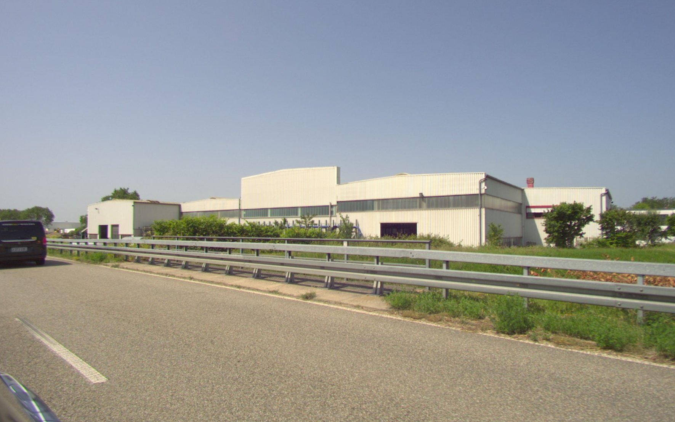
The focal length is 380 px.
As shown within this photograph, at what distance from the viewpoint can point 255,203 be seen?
6175 cm

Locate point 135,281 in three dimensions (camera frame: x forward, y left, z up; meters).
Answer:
(11.57, 6.16, -2.11)

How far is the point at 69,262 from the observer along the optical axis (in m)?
19.6

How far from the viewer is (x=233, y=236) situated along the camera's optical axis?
20419mm

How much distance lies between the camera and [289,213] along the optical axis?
2240 inches

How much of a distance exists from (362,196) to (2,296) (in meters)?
41.7

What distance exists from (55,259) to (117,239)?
218 feet

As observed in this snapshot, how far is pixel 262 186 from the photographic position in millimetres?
60948

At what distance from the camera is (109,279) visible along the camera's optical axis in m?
12.2

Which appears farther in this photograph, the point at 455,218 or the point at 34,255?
the point at 455,218

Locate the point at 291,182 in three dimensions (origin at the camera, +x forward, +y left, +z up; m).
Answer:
(57.05, 6.89, 4.20)

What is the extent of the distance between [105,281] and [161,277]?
5.63ft

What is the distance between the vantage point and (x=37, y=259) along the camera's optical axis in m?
13.7

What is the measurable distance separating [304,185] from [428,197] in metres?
19.3

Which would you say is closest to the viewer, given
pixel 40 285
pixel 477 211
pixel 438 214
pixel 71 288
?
pixel 71 288

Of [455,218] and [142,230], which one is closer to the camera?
[455,218]

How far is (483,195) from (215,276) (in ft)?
112

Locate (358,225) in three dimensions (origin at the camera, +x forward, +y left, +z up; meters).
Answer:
(49.46, -2.70, -1.82)

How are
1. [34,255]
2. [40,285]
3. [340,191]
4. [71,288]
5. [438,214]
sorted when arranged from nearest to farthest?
1. [71,288]
2. [40,285]
3. [34,255]
4. [438,214]
5. [340,191]

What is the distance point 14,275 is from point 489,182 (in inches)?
1578

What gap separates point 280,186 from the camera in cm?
5847

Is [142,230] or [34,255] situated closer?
[34,255]

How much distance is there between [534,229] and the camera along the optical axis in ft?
175
